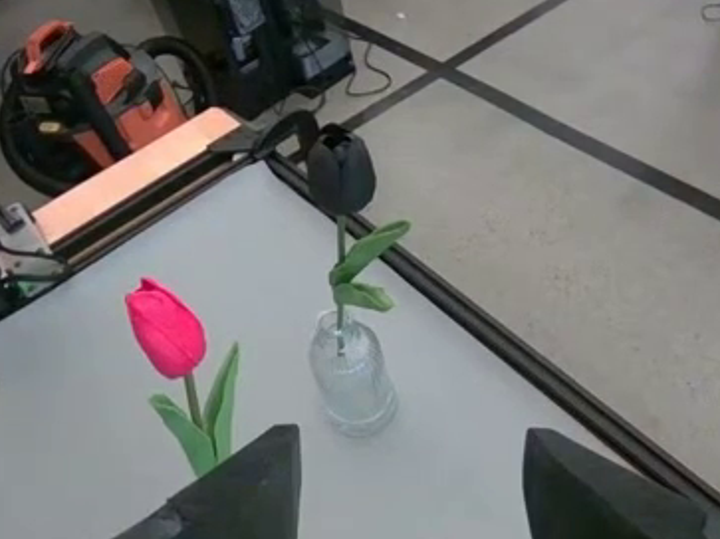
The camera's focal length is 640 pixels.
Q1. Which side of the narrower leaf near (356, 294), right or left from the camera's view, is farther from the long leaf near (219, 411) for a hand to reach in? Return JSON.
A1. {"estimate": "right"}

Q2. To drag a cursor across this photo from the narrower leaf near (356, 294) to the long leaf near (219, 411), which way would you move the mouse, right or left? Return JSON.
A2. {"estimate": "left"}

